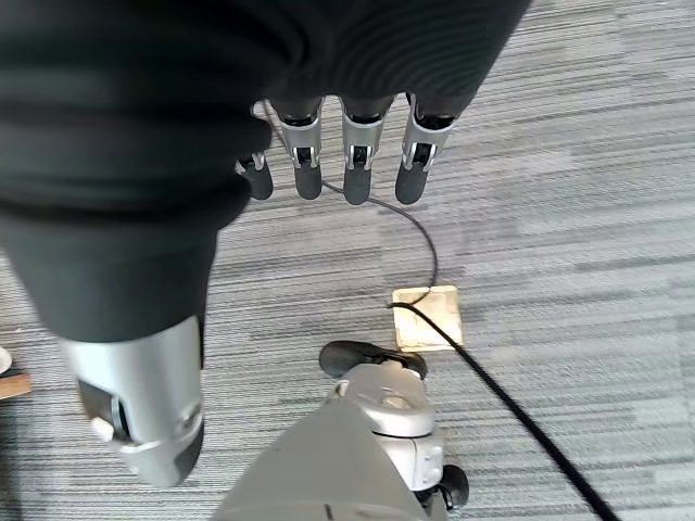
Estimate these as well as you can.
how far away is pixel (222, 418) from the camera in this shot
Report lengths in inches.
About 24.3 in

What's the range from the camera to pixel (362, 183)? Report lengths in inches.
About 7.2 in

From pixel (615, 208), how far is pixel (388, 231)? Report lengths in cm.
About 37.5 cm

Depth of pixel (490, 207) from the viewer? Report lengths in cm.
About 59.2 cm

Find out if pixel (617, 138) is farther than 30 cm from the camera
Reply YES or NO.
YES

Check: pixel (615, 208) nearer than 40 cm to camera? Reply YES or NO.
NO

